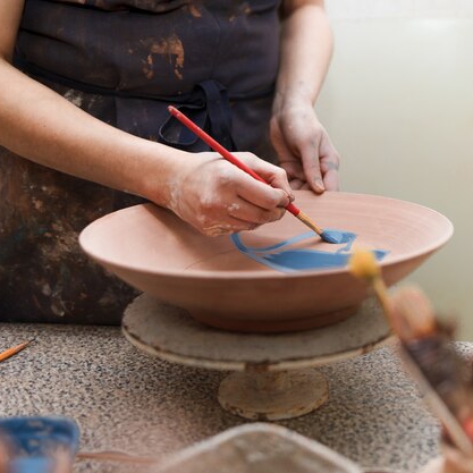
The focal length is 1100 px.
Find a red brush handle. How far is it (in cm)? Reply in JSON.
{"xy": [222, 151], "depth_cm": 104.7}
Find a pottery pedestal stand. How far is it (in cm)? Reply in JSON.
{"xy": [256, 355], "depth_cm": 92.5}
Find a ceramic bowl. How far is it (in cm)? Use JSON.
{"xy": [254, 270], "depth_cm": 108.0}
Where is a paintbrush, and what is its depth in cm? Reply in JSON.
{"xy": [416, 335], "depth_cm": 72.6}
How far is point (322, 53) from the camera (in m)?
1.368
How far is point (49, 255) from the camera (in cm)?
125.7
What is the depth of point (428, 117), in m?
1.541
